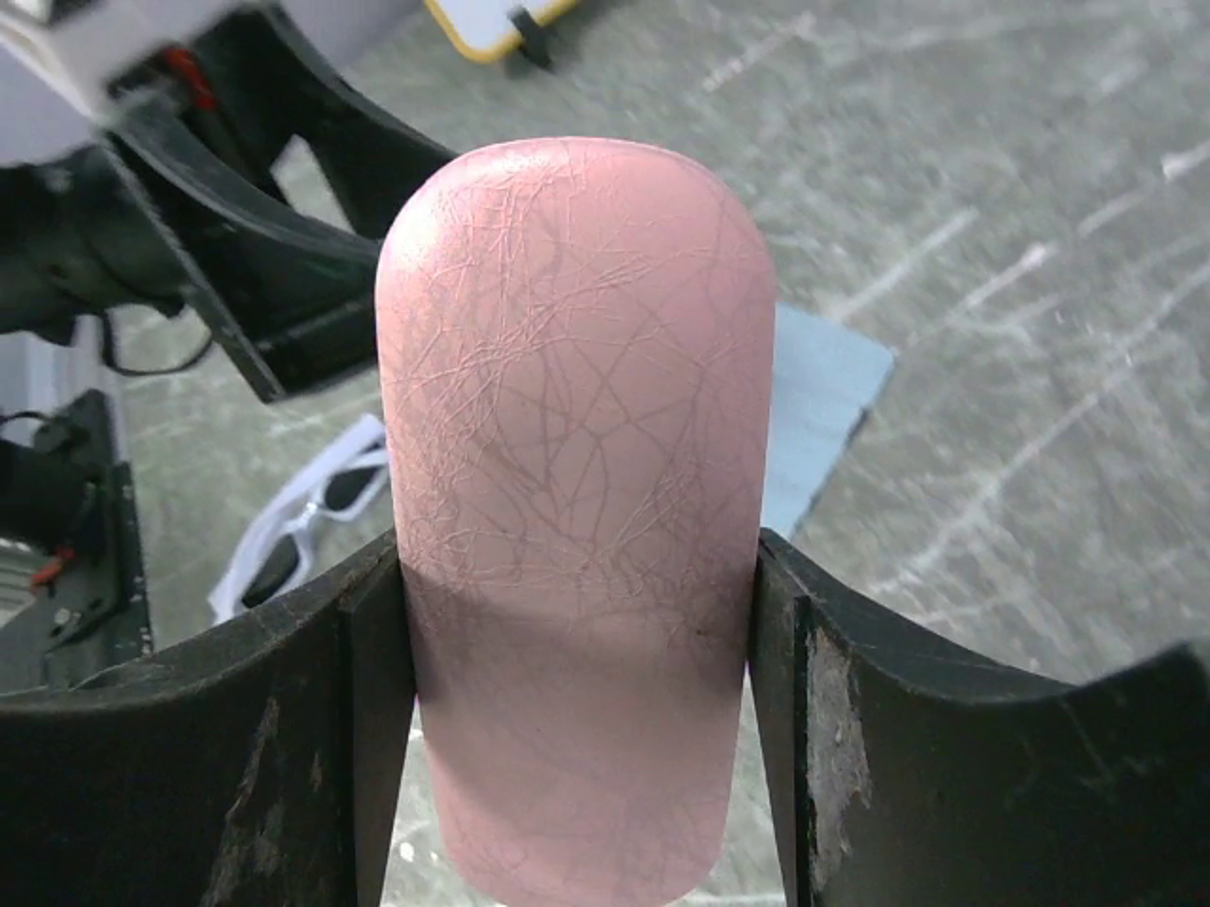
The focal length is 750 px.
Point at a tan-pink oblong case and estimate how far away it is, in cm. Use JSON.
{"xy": [577, 288], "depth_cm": 10.3}
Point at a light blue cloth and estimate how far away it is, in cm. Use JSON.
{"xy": [829, 369], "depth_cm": 36.8}
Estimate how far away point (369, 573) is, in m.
0.115
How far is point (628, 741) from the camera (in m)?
0.125
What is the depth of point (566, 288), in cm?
10.3
